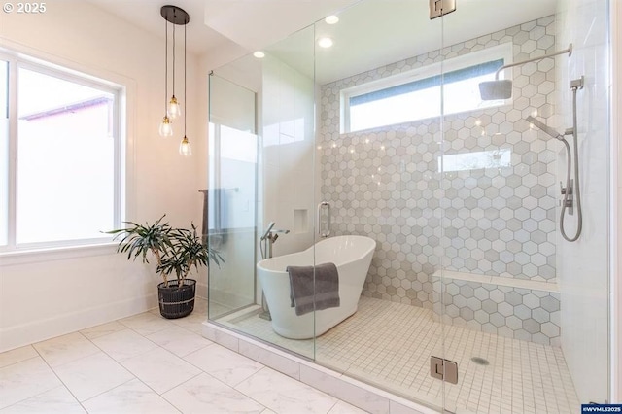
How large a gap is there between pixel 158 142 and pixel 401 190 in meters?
2.70

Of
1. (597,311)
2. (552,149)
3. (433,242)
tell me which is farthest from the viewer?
(433,242)

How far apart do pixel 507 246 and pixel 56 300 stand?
155 inches

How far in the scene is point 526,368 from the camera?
1797 mm

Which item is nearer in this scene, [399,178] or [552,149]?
[552,149]

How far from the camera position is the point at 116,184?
2.79 meters

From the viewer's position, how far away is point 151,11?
2.57 m

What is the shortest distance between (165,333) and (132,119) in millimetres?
2122

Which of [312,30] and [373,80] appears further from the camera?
[373,80]

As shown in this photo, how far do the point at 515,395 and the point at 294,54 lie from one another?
307 cm

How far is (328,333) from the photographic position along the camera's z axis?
88.3 inches

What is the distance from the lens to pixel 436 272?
106 inches

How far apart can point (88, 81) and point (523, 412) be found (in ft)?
13.7

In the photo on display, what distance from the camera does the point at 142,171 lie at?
2.85 metres

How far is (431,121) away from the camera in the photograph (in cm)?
275

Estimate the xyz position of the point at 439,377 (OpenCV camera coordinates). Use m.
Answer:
(0.75, 1.00, 1.58)

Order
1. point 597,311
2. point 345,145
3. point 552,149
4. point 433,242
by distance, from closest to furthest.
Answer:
point 597,311
point 552,149
point 433,242
point 345,145

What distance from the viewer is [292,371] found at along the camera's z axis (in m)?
1.79

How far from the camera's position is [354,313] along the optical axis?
8.58ft

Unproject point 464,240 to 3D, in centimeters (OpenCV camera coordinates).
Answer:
(143, 31, 252)

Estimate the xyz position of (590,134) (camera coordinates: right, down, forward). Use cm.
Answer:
(130, -34, 126)

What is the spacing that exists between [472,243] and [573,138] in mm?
1195

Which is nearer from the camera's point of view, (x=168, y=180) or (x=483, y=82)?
(x=483, y=82)
